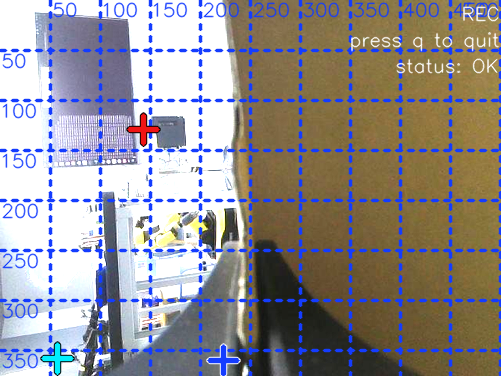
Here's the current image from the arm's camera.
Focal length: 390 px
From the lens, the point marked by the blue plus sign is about 6 centimeters away.
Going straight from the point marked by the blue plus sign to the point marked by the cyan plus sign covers 411 centimeters.
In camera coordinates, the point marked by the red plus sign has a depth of 383 centimeters.
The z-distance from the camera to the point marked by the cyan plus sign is 344 centimeters.
